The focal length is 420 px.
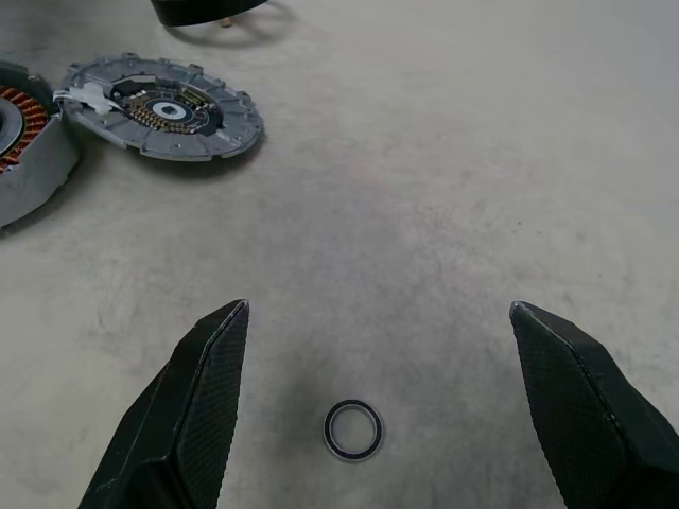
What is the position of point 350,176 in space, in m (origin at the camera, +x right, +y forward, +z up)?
(0.007, 0.194, 0.035)

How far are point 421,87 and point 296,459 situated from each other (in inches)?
8.50

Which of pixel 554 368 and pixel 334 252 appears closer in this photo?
pixel 554 368

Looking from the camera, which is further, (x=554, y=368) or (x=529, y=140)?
(x=529, y=140)

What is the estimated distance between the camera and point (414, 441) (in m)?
0.12

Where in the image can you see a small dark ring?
(352,428)

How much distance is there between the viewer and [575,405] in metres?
0.07

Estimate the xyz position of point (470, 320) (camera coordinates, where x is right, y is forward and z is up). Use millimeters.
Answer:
(49, 153, -25)

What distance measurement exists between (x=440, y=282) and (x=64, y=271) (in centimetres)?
13.9

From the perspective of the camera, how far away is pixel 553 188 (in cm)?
20.4

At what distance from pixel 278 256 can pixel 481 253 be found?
83 millimetres

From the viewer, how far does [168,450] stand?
0.06 meters

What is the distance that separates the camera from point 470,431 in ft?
0.42

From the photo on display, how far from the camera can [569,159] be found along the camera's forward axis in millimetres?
220

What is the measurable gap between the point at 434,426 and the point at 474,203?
0.344 feet

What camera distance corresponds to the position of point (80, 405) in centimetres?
12.0

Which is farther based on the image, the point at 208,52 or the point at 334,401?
the point at 208,52

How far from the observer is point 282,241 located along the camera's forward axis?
0.545 ft
